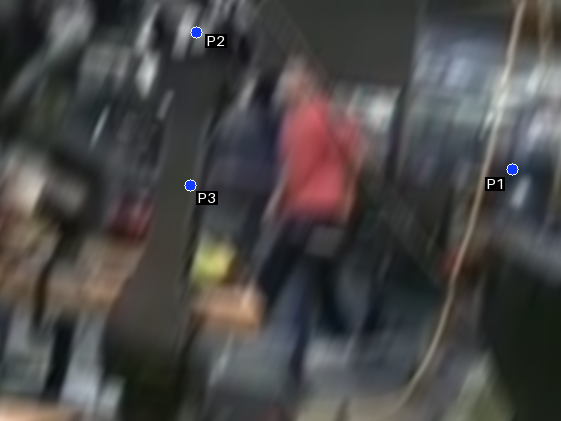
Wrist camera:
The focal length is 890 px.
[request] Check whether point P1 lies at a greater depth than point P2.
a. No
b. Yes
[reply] b. Yes
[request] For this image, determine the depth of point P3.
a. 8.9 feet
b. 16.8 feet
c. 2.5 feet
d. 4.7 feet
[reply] c. 2.5 feet
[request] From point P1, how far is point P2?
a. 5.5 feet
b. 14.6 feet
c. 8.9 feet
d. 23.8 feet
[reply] b. 14.6 feet
